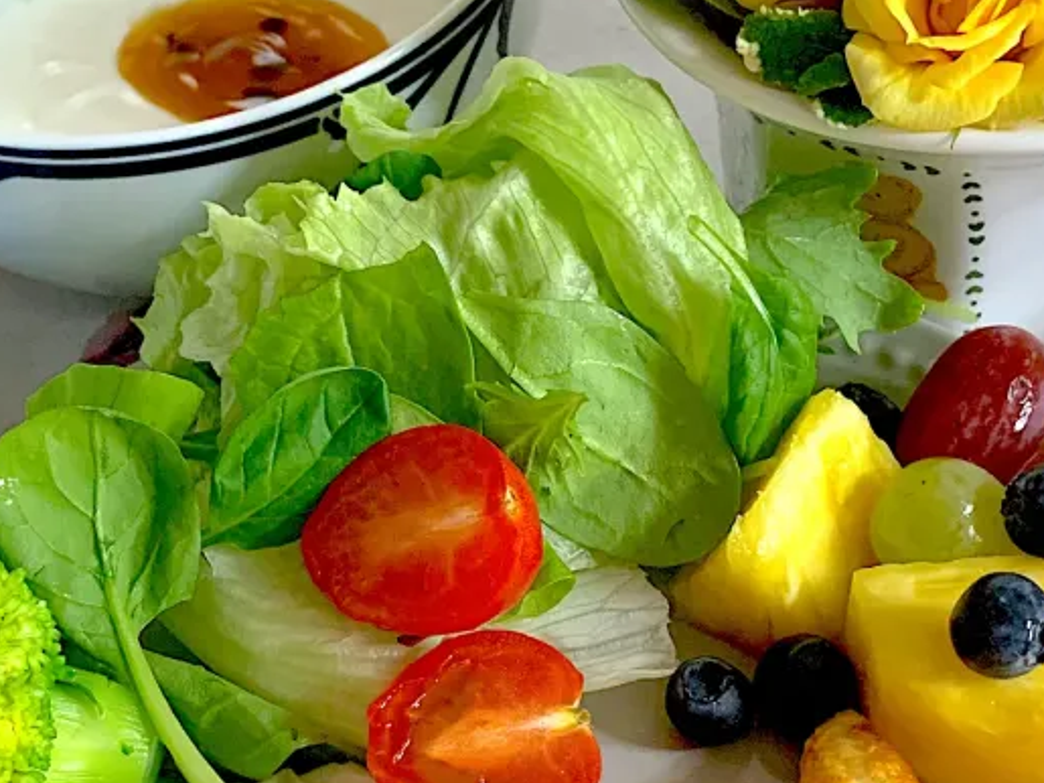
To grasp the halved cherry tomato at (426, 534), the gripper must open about 0.03 m.
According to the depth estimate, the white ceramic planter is 0.42 m from the camera.
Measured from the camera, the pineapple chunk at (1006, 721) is 0.38 m away.
